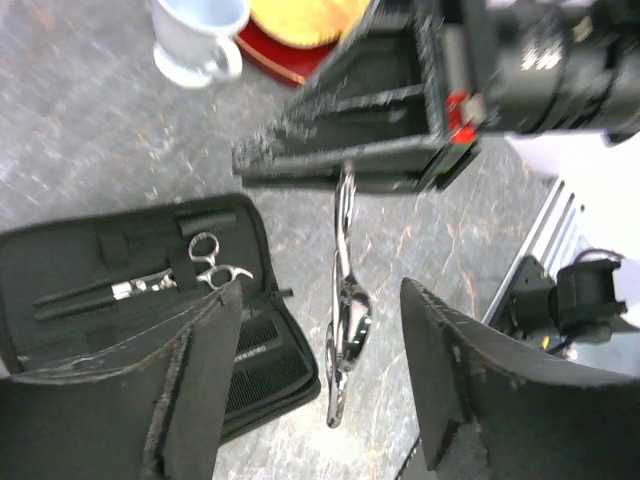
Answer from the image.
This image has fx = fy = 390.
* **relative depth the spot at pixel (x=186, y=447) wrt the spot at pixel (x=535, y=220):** -54.3 centimetres
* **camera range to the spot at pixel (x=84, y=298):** 30.8 centimetres
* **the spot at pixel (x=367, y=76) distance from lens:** 16.5 centimetres
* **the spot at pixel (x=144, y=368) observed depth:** 7.3 centimetres
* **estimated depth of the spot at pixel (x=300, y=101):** 16.2 centimetres
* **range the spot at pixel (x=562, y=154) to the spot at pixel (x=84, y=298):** 72.8 centimetres
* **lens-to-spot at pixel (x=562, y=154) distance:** 67.1 centimetres
